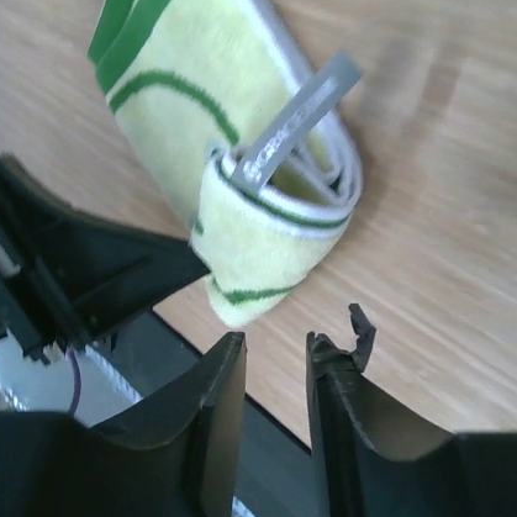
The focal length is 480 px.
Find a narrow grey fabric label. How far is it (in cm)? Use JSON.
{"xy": [332, 83], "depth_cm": 17.5}
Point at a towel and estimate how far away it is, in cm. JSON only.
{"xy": [200, 67], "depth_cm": 25.1}
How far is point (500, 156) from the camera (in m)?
0.177
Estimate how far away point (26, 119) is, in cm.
42.9
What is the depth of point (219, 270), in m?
0.257
